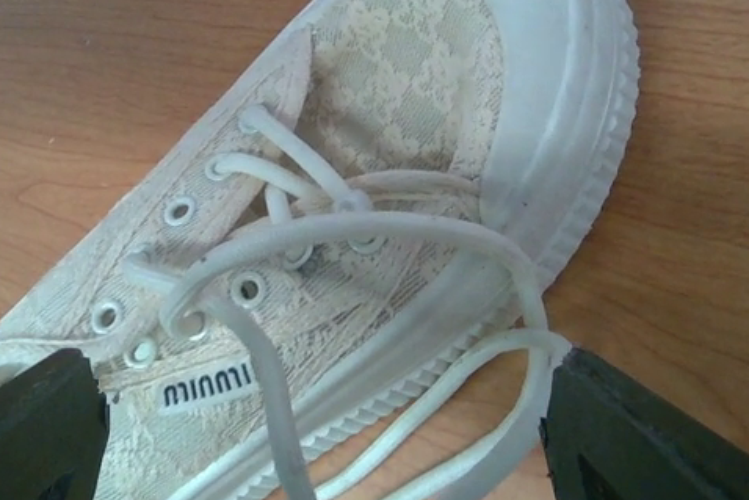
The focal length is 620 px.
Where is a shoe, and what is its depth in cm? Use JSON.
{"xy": [425, 221], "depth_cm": 11.8}
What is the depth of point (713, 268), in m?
0.150
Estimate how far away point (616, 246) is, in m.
0.161
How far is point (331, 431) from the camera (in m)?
0.158
